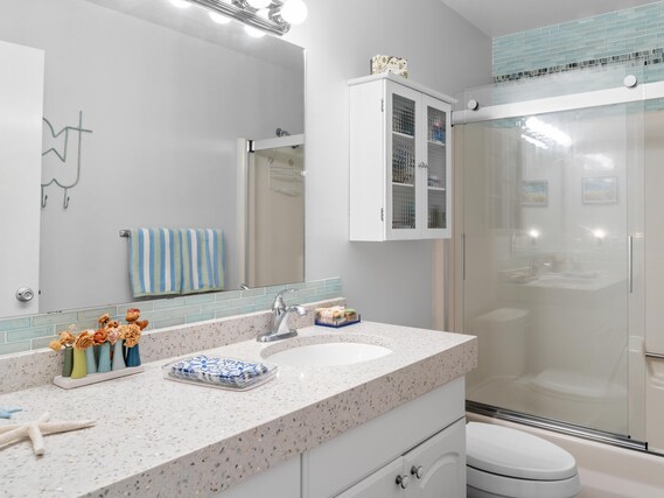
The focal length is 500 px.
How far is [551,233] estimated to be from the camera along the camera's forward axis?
8.37 feet

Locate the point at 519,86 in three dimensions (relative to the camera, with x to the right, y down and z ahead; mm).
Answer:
(976, -843, 2588)

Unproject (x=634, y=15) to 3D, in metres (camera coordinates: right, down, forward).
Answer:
(1.82, -1.41, 2.98)

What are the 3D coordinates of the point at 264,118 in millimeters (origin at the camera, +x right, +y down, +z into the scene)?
(-236, -457, 1771)

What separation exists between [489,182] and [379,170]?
3.07 ft

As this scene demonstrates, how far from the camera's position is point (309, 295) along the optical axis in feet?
6.50

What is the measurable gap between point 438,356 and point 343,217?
86 cm

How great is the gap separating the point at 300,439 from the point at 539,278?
1984 mm

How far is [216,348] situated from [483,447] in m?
1.14

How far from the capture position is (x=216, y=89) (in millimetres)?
1620

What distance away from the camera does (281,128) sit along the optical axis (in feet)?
6.03

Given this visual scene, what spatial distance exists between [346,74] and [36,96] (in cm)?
127

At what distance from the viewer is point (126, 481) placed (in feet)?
2.37

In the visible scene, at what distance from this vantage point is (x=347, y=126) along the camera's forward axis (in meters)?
2.15

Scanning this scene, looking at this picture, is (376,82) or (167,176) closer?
(167,176)

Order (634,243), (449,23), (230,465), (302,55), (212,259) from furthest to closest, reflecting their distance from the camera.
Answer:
(449,23), (634,243), (302,55), (212,259), (230,465)

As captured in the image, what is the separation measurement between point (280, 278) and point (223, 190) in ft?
1.32

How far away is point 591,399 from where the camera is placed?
245 cm

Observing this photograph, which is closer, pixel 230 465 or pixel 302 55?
pixel 230 465

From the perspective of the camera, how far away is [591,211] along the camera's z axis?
242 centimetres

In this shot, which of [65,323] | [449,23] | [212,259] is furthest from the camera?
[449,23]

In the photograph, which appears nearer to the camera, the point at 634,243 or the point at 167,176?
the point at 167,176

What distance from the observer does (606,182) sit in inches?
93.8
